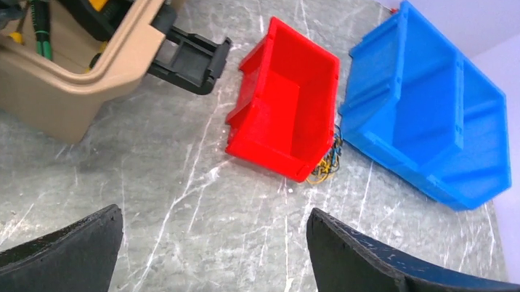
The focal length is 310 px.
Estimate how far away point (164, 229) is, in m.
0.35
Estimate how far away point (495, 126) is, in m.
0.58
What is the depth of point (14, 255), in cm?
8.6
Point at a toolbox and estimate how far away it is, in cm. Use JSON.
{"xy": [54, 91], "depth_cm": 17.5}
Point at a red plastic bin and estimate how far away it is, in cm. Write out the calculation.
Pixel: (280, 119)
Endpoints: (261, 165), (311, 41)
Apparent size = √((311 - 261)² + (165 - 41)²) = 134 px
Real size ≈ 18.3 cm
Depth = focal length × real size / apparent size = 310 × 18.3 / 134 = 42.3 cm
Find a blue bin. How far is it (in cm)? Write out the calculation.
Pixel: (423, 107)
Endpoints: (353, 48), (502, 191)
Apparent size = √((502 - 353)² + (191 - 48)²) = 207 px
Real size ≈ 35.7 cm
Depth = focal length × real size / apparent size = 310 × 35.7 / 207 = 53.5 cm
